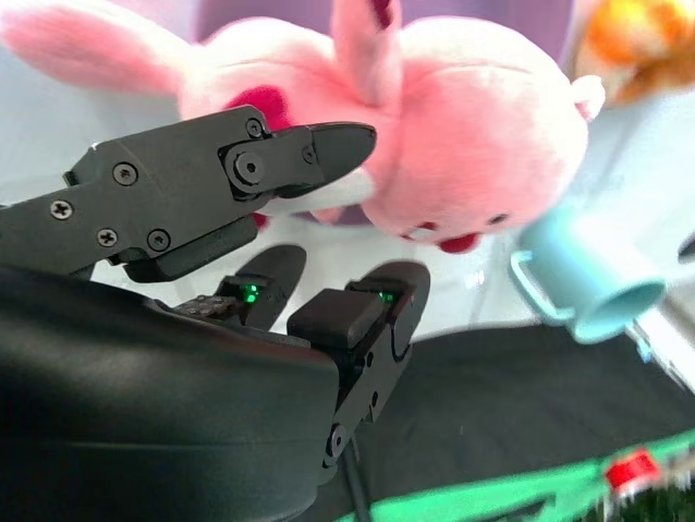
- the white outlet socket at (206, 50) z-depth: Can't see any white outlet socket
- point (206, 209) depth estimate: 9 centimeters
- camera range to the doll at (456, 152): 16 centimeters
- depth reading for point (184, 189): 8 centimeters
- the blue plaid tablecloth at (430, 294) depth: Not found
